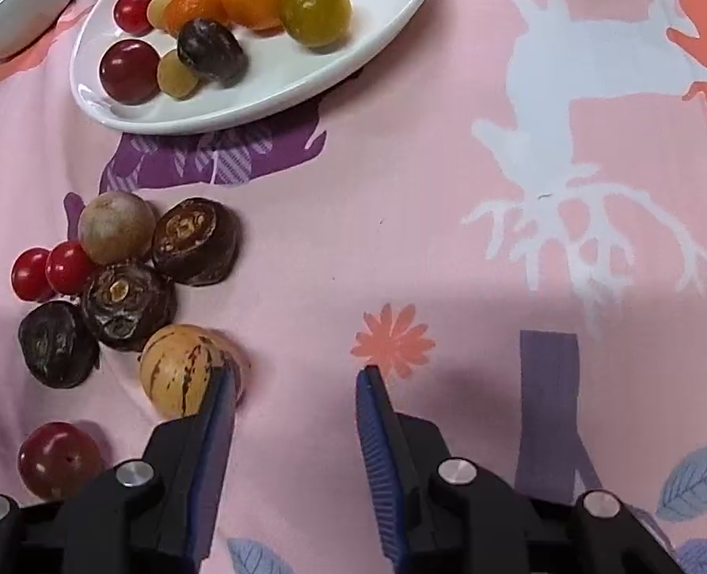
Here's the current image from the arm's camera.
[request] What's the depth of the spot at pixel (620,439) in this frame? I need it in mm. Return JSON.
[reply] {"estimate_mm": 159}
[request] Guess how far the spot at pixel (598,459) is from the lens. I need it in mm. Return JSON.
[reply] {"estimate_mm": 159}
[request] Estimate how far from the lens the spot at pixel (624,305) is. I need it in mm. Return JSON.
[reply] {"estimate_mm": 173}
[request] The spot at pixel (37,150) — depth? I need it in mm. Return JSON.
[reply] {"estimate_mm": 287}
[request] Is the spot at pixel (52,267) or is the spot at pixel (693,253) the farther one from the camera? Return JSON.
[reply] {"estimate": "spot at pixel (52,267)"}
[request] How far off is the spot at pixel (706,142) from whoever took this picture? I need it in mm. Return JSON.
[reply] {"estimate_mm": 177}
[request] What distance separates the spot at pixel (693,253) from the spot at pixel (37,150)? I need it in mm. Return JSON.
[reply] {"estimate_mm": 398}
